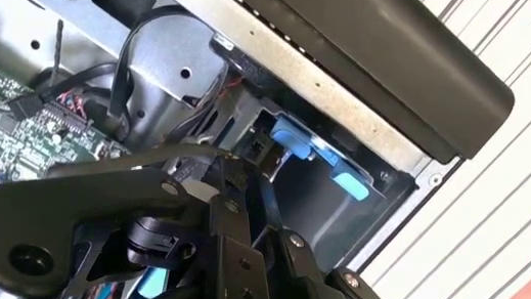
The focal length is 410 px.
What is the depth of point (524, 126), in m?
0.329
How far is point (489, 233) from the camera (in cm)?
36.9
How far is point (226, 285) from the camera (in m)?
0.082
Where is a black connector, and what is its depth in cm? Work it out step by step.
Position in the image: (26, 105)
Edges: (12, 113), (41, 98)
Apparent size = sqrt((41 - 12)^2 + (113 - 98)^2) = 33 px
Actual size ≈ 2.0 cm
Distance from the camera = focal length * actual size / apparent size = 410 * 2.0 / 33 = 24.8 cm
